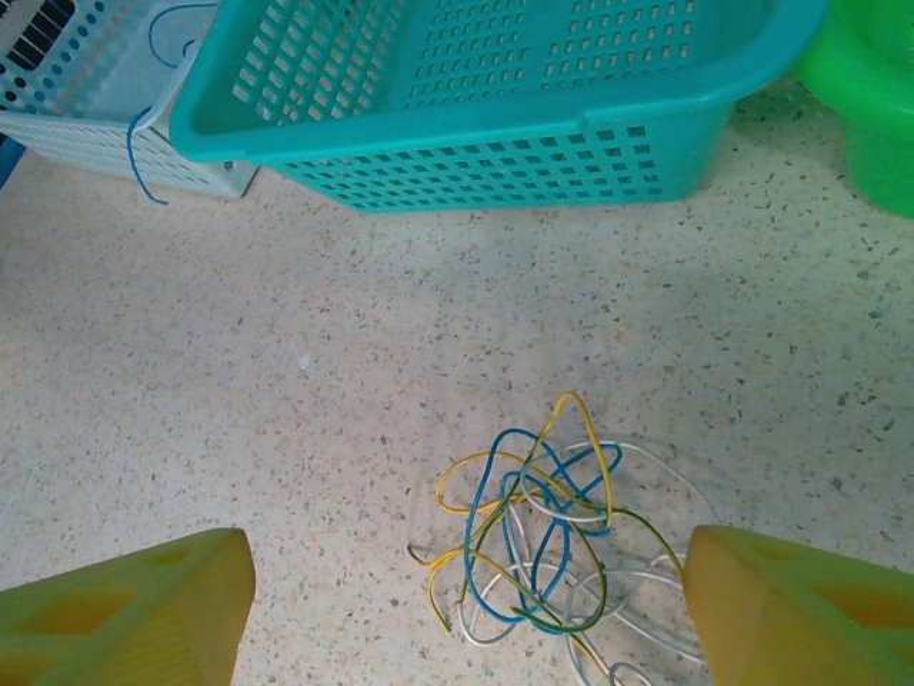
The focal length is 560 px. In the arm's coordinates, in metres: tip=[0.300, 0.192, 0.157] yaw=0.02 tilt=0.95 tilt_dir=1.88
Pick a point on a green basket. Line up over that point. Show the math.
Green basket: at (854, 67)
Going straight down, the gripper lands at: (603, 584)
Error right in the picture ≈ 0.095 m
Error up in the picture ≈ 0.122 m
Picture right, in the arm's axes = (cos(yaw), sin(yaw)) = (cos(0.02), sin(0.02)) = (1.000, 0.020)
Picture up, in the arm's axes = (-sin(yaw), cos(yaw)) = (-0.020, 1.000)
Move = error right × picture right + error up × picture up = 0.095 × (1.000, 0.020) + 0.122 × (-0.020, 1.000) = (0.093, 0.124) m
New position = tip + move = (0.300, 0.192) + (0.093, 0.124) = (0.393, 0.316) m
Length of the move = √(0.093² + 0.124²) = 0.155 m
Lined up to begin with (within 0.02 m)? 0.155 ≥ 0.02, so no
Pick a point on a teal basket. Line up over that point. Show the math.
Teal basket: at (594, 99)
Going straight down, the gripper lands at: (603, 584)
Error right in the picture ≈ 0.030 m
Error up in the picture ≈ 0.129 m
Picture right, in the arm's axes = (cos(yaw), sin(yaw)) = (cos(0.02), sin(0.02)) = (1.000, 0.020)
Picture up, in the arm's axes = (-sin(yaw), cos(yaw)) = (-0.020, 1.000)
Move = error right × picture right + error up × picture up = 0.030 × (1.000, 0.020) + 0.129 × (-0.020, 1.000) = (0.027, 0.130) m
New position = tip + move = (0.300, 0.192) + (0.027, 0.130) = (0.327, 0.322) m
Length of the move = √(0.027² + 0.130²) = 0.133 m
Lined up to begin with (within 0.02 m)? 0.133 ≥ 0.02, so no
